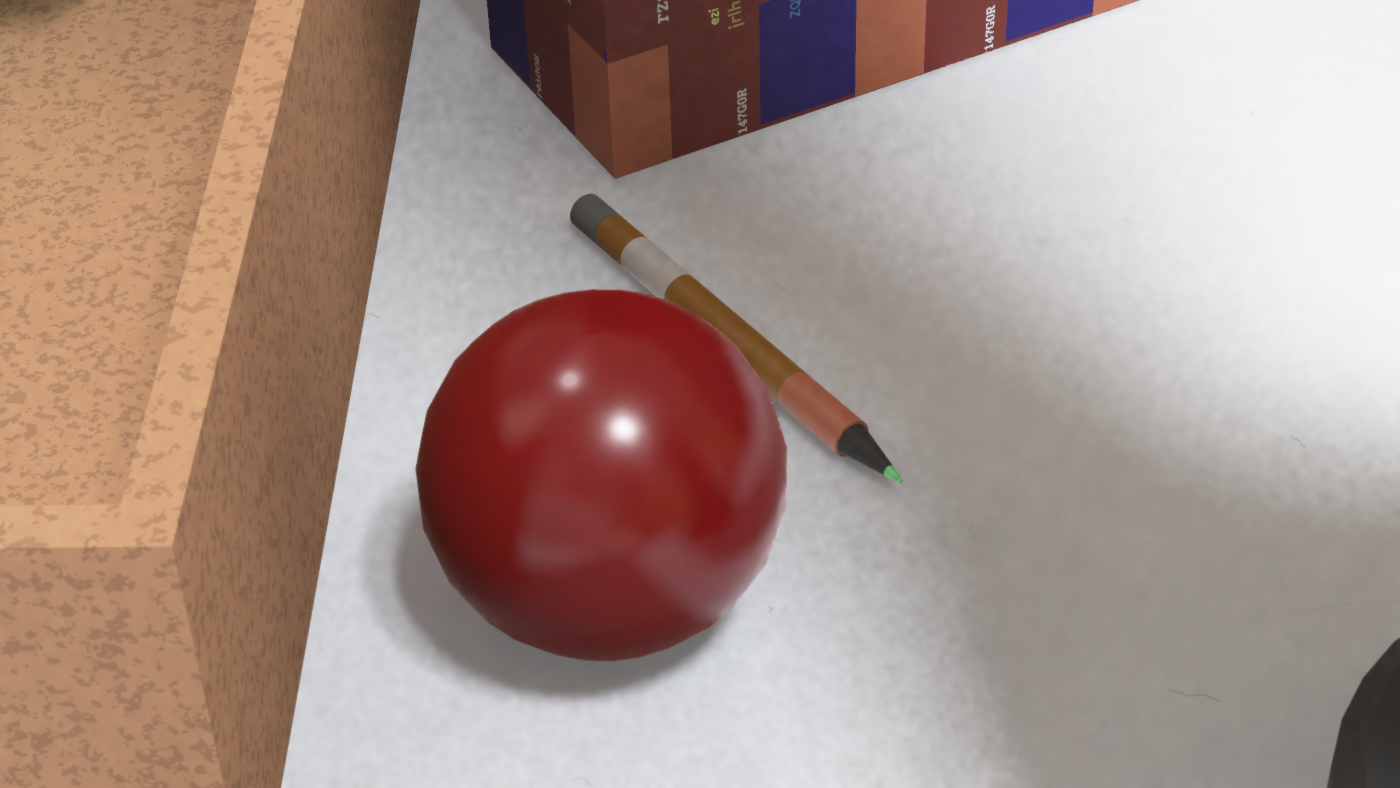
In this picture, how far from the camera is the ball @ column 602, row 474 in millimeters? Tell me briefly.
Close to 367 mm.
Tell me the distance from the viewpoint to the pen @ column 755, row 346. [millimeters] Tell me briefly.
453 mm or so.
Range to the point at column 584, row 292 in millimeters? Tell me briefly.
It's about 389 mm away.
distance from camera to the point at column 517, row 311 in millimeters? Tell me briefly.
Maybe 391 mm.
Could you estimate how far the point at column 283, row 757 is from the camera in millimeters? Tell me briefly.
Looks like 389 mm.
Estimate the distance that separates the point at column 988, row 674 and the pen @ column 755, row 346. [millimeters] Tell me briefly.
About 81 mm.
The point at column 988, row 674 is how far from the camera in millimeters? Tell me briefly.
400 mm, roughly.
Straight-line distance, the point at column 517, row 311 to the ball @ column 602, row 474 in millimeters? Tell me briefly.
I'd say 36 mm.
